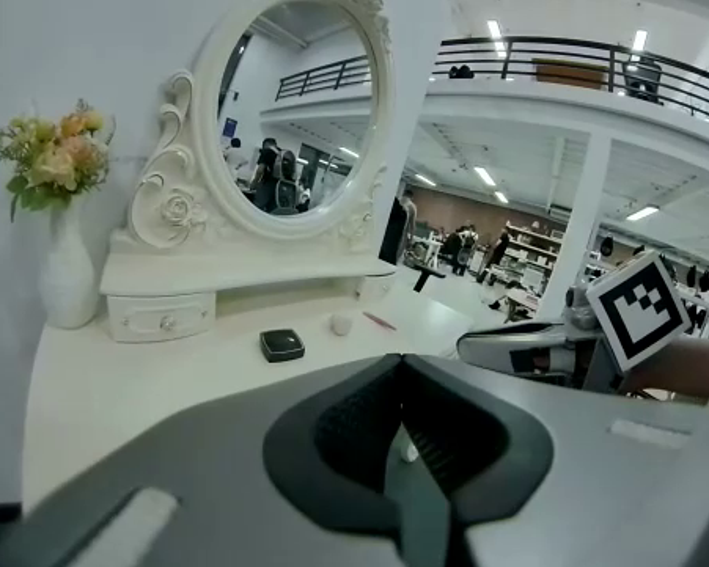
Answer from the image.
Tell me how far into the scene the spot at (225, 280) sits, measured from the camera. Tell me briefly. The spot at (225, 280) sits about 0.411 meters away.
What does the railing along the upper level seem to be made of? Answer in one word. Metal
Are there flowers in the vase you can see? Yes, there are flowers.
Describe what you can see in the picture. A gripper is held over a white dressing table with an oval mirror, a vase of flowers and a few small items, in a large workshop-like room with people in the background.
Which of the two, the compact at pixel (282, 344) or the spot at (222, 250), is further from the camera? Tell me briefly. The spot at (222, 250) is the farther one.
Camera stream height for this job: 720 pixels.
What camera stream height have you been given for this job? The camera stream height is 720 pixels.
